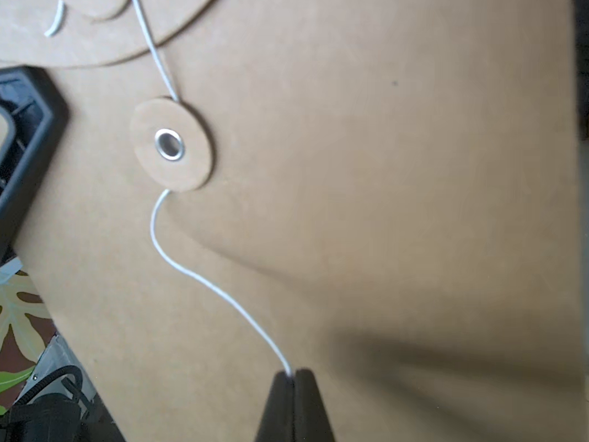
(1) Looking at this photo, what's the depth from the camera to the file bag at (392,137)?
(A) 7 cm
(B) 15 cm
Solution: (A)
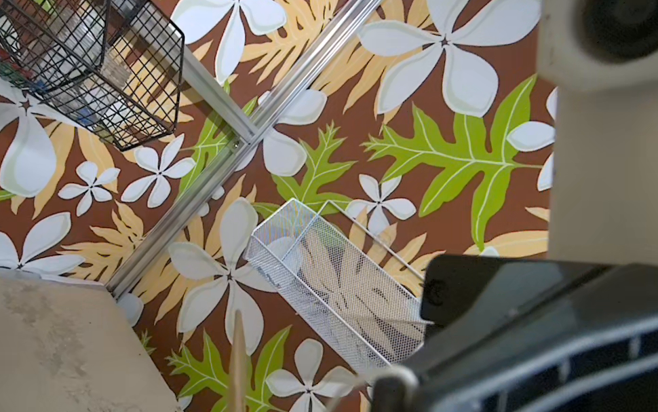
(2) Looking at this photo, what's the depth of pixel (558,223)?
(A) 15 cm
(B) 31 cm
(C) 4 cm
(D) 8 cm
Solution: (A)
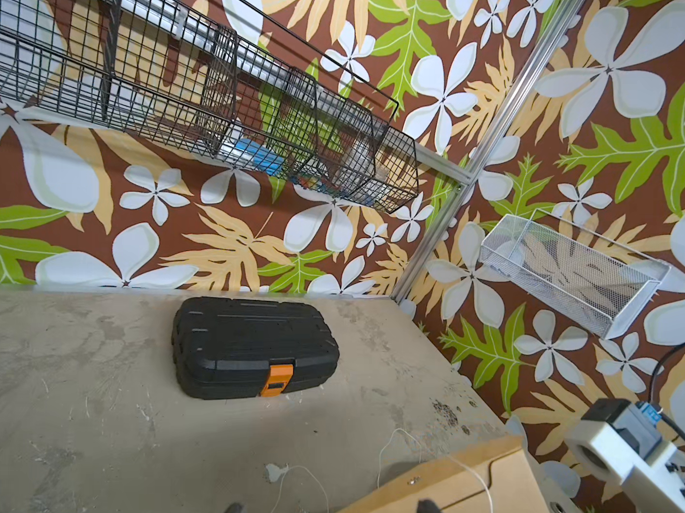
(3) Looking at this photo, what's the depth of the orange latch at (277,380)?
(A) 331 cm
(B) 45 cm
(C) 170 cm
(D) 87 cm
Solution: (B)
